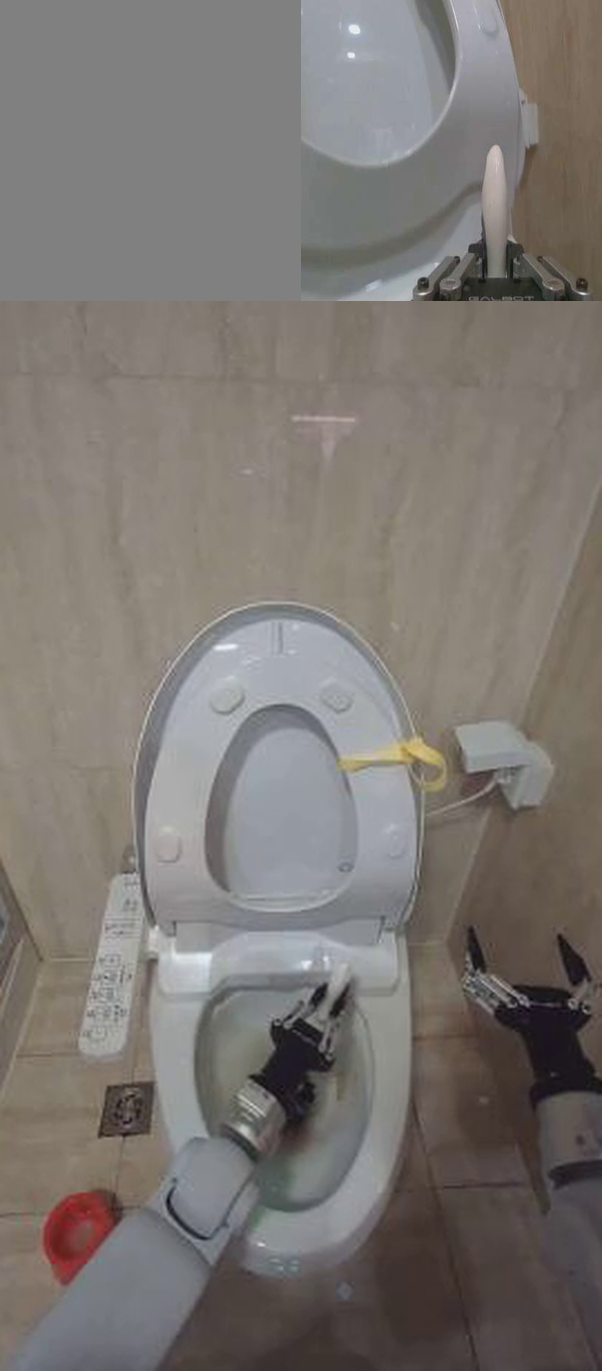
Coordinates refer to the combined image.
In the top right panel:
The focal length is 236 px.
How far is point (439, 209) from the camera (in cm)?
25.3
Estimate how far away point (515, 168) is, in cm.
32.2
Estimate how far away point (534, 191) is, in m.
0.726
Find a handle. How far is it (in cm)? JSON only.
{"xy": [495, 210], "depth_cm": 18.2}
